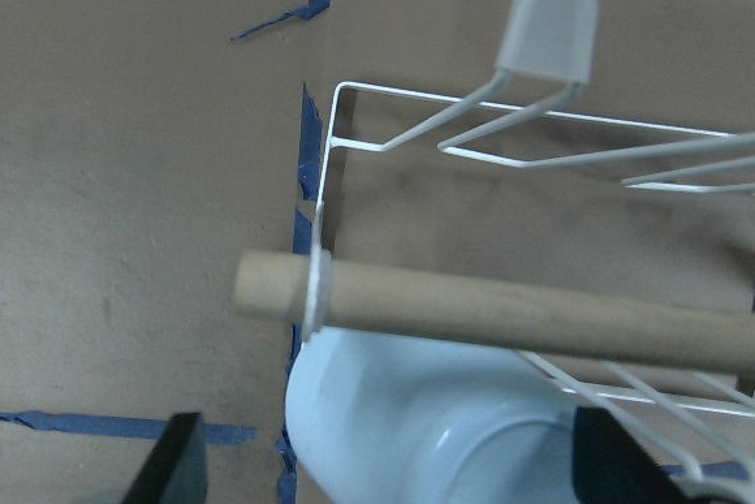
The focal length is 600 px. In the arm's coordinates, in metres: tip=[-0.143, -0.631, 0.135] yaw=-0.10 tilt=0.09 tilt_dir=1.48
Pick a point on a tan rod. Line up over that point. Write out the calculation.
Tan rod: at (508, 310)
Spot straight below the gripper: (386, 428)
Gap right in the image ≈ 0.021 m
Gap up in the image ≈ 0.039 m
Image right, in the arm's axes = (cos(yaw), sin(yaw)) = (cos(-0.10), sin(-0.10)) = (0.995, -0.100)
Image up, in the arm's axes = (-sin(yaw), cos(yaw)) = (0.100, 0.995)
Move = gap right × image right + gap up × image up = 0.021 × (0.995, -0.100) + 0.039 × (0.100, 0.995) = (0.025, 0.037) m
New position = tip + move = (-0.143, -0.631) + (0.025, 0.037) = (-0.118, -0.594) m
Length of the move = √(0.025² + 0.037²) = 0.045 m
Lined up to begin with (within 0.02 m)? 0.045 ≥ 0.02, so no
